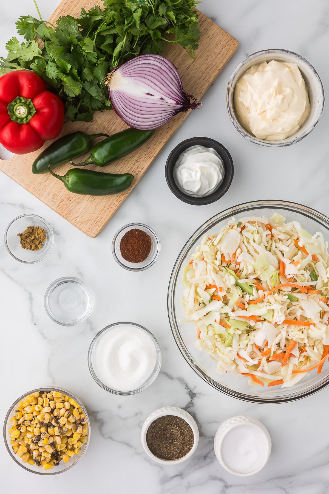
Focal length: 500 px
Prompt: What's the spatial distance between the halved red onion at (148, 92) and the glass bowl of white sugar at (124, 358)?
Response: 315 millimeters.

Prompt: Relative to the camera, is pixel (304, 326) farther off than the glass bowl of roasted corn at (47, 431)? Yes or no?
Response: No.

Prompt: What's the depth of the black stone bowl at (220, 187) in this frame?
Response: 577 millimeters.

Prompt: Compute the norm of the vector from the white ceramic bowl of mayonnaise at (309, 84) to the black stone bowl at (220, 187).
Response: 147 millimeters.

